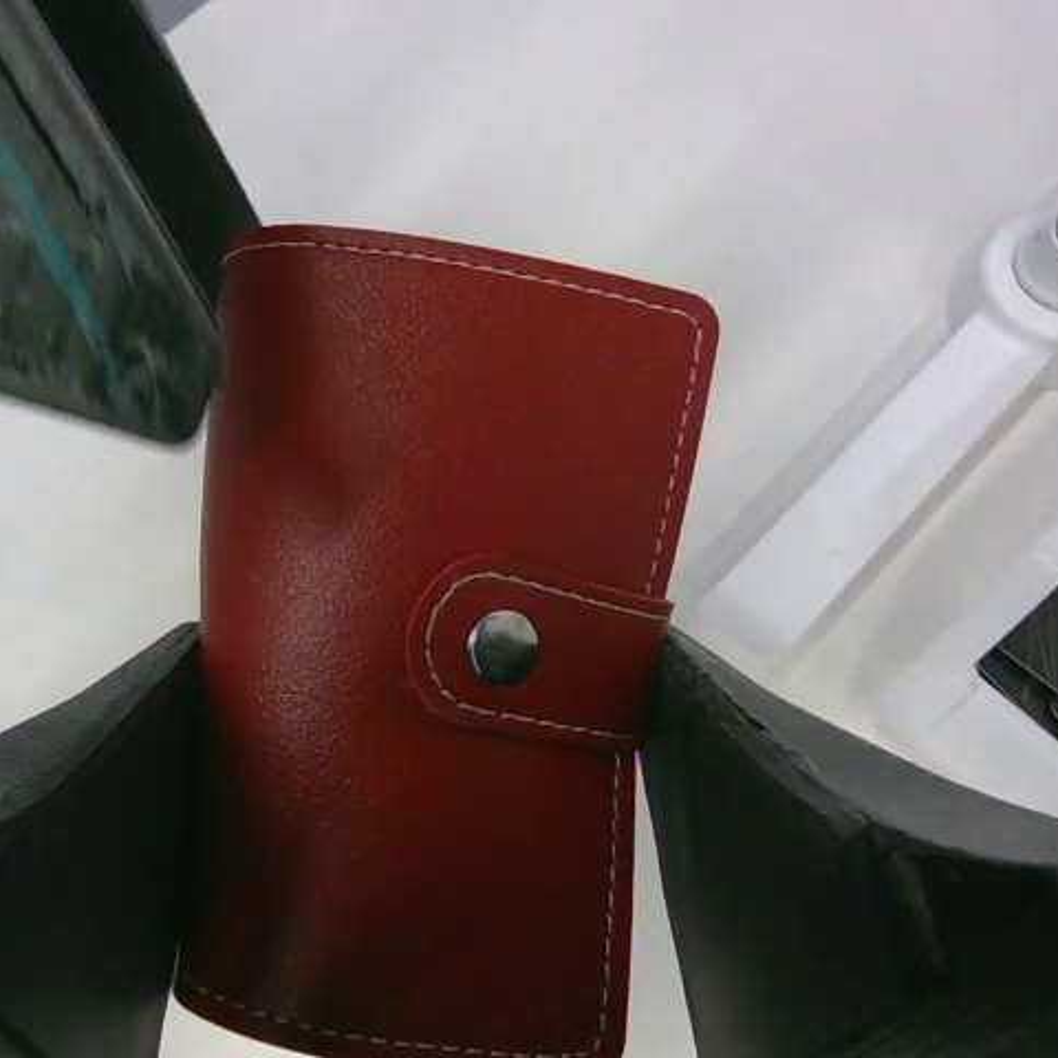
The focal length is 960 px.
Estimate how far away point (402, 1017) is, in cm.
11.3
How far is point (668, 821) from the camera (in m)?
0.124
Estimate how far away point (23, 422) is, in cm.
39.8
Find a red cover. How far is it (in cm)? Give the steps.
Pixel: (461, 402)
Edges: (204, 624), (645, 683)
Size in pixels = sqrt((645 - 204)^2 + (683 - 624)^2) = 445 px
Physical size: about 5.9 cm
Distance = focal length * physical size / size in pixels = 960 * 5.9 / 445 = 12.7 cm
